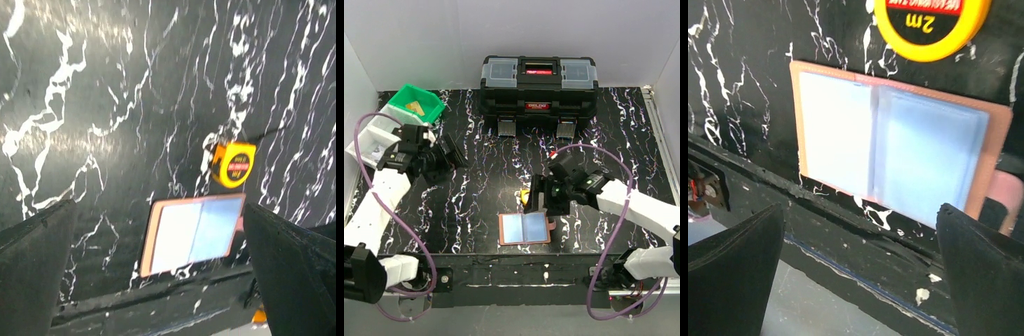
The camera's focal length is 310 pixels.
Can you tell which is nearer the fingertips, the tape measure at pixel <930, 24> or the card holder at pixel <895, 150>?

the card holder

